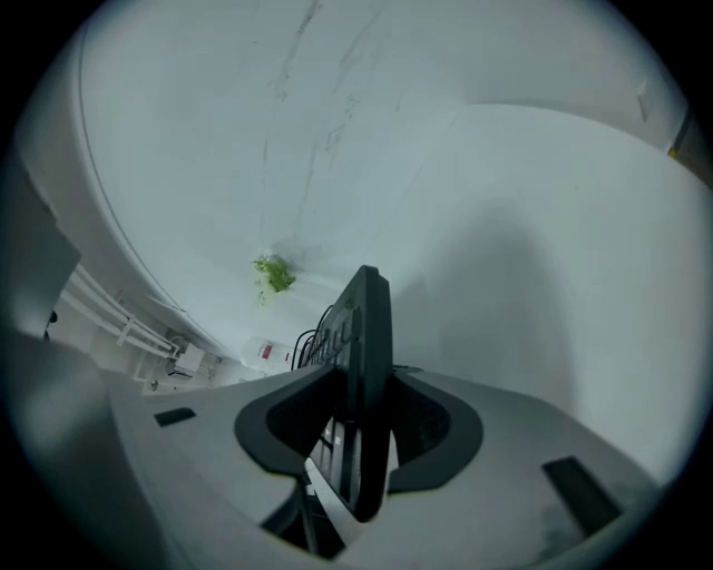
Quick one: depth of point 253,165? Use a full sentence. From the lens, point 253,165 is about 12.0 in away.
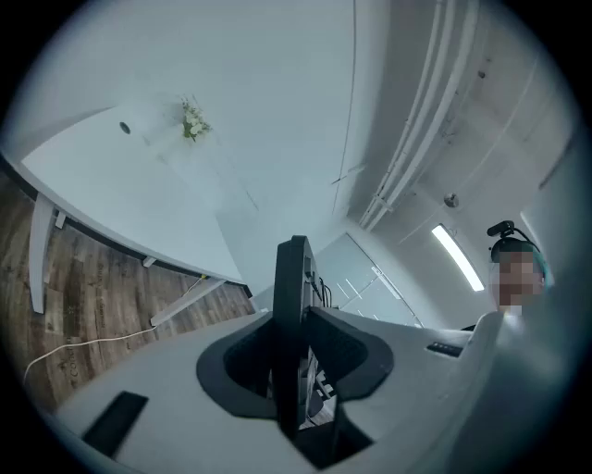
Quick one: depth of point 379,266? Use a full sentence. From the lens, point 379,266 is about 100.6 in away.
